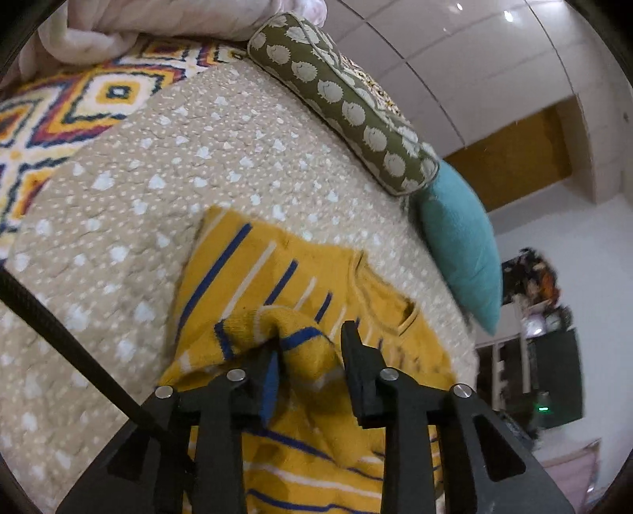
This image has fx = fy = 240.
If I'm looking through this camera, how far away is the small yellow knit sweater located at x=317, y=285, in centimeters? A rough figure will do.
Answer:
19 centimeters.
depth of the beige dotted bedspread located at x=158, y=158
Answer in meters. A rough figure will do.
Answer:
0.15 meters.
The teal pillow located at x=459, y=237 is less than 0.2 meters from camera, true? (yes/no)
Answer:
No.
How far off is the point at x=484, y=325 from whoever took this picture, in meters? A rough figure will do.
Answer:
0.49 meters.
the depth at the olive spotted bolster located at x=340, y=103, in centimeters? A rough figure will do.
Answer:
31 centimeters.
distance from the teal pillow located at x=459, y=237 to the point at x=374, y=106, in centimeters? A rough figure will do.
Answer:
27 centimeters.
